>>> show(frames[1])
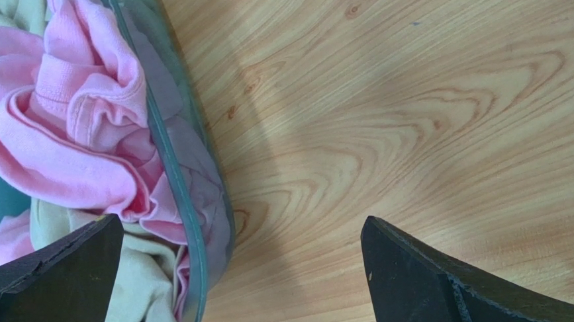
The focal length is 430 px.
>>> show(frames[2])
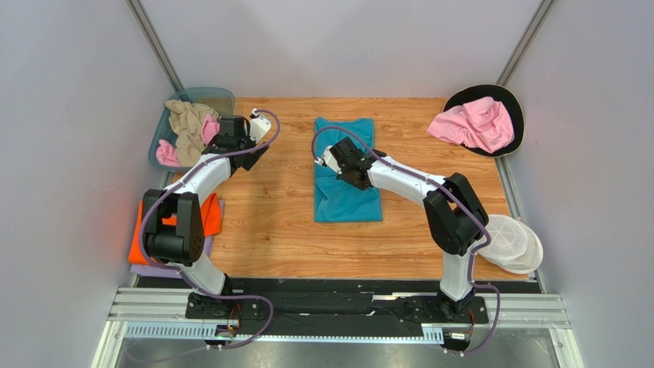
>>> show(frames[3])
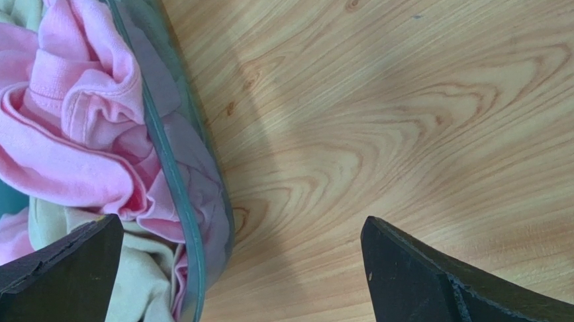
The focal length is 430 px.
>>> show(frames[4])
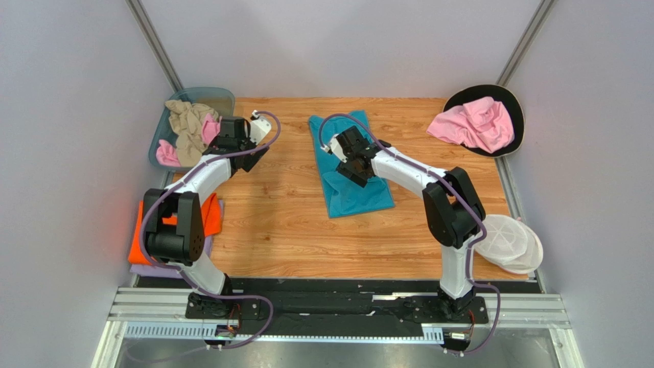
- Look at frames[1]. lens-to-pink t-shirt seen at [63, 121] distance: 192 mm.
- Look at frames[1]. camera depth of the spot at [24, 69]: 203 mm.
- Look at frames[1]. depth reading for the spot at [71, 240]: 109 mm.
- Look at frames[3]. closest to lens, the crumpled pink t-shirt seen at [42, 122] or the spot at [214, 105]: The crumpled pink t-shirt seen at [42, 122].
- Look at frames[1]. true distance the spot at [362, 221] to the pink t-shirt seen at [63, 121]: 165 mm.
